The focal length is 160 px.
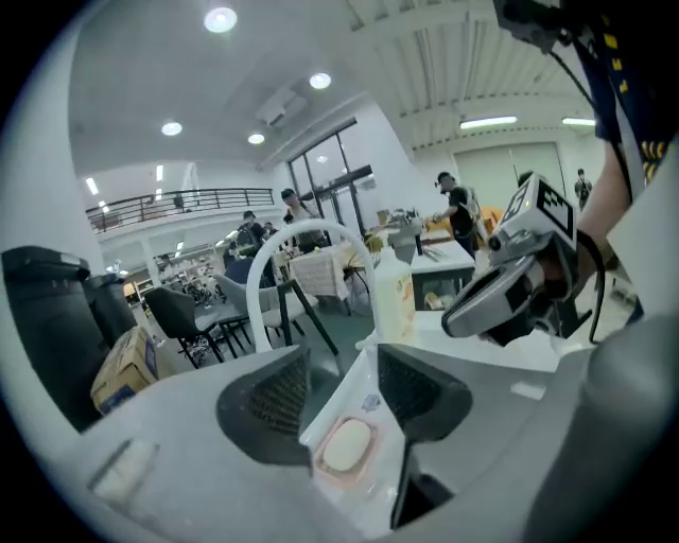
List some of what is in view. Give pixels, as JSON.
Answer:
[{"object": "pink soap dish", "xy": [330, 473]}]

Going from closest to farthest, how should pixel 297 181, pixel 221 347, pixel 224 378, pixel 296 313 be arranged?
pixel 224 378
pixel 296 313
pixel 221 347
pixel 297 181

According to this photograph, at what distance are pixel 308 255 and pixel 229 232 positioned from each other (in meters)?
4.562

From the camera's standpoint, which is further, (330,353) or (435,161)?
(435,161)

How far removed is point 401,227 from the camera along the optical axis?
4.100 m

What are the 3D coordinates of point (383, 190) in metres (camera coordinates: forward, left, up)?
(4.298, -1.220, 2.244)

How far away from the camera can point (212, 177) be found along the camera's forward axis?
3.997m

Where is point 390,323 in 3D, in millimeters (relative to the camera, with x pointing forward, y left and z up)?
(364, -119, -137)

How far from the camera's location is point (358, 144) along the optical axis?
443.4 cm

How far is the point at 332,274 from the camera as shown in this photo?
1413mm

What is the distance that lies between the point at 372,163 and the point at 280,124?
3.359 meters

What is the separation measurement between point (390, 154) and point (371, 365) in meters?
5.052

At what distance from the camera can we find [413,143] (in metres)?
3.229

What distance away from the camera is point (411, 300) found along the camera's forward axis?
15.17 inches

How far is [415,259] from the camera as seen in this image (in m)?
1.172

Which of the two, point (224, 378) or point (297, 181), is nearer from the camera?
point (224, 378)

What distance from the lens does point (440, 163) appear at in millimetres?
3353

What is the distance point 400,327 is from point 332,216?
5721 mm
